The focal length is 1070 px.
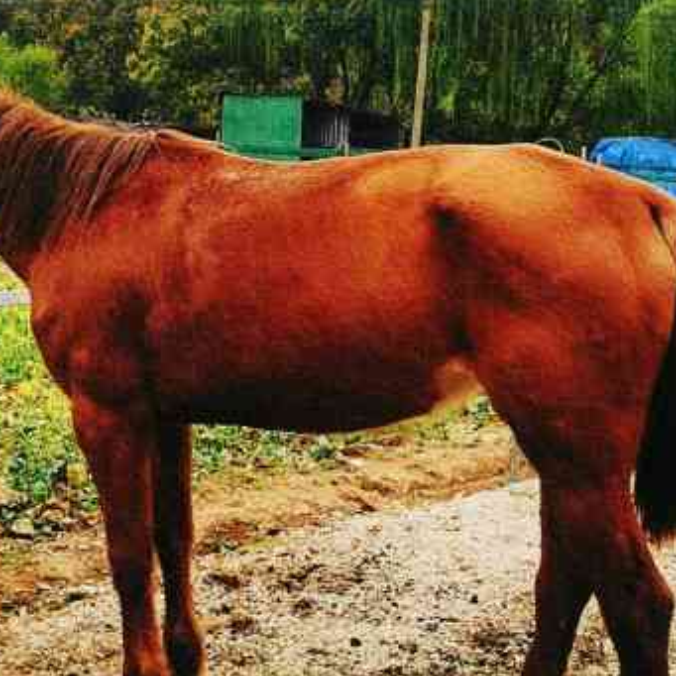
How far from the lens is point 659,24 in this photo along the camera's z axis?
2727cm

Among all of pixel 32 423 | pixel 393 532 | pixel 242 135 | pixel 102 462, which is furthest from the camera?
pixel 242 135

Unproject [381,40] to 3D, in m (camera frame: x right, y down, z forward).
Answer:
(1.23, -8.36, 29.71)

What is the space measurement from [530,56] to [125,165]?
26.3 metres

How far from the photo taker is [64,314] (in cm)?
309

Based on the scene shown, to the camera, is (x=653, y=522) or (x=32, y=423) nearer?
(x=653, y=522)

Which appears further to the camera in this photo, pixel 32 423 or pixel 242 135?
pixel 242 135

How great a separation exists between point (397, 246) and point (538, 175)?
1.27 ft

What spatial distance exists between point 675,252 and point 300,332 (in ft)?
3.16

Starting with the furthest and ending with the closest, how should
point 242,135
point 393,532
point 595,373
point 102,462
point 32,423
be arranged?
1. point 242,135
2. point 32,423
3. point 393,532
4. point 102,462
5. point 595,373

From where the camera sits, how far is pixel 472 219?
2.56m

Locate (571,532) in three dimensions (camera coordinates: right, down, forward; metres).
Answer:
(0.55, 0.46, 2.55)

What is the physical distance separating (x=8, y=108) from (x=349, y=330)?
57.1 inches

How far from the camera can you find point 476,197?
2.58 metres

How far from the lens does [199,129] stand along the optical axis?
1162 inches

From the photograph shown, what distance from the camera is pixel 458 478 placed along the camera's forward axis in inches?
233

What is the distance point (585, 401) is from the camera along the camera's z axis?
2.50 metres

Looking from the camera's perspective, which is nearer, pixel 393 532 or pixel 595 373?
pixel 595 373

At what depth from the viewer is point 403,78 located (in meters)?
29.5

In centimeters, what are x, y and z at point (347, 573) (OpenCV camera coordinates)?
(4, 94, 433)

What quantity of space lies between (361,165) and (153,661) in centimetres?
156

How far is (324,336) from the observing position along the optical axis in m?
2.74

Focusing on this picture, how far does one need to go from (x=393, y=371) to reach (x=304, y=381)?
252mm
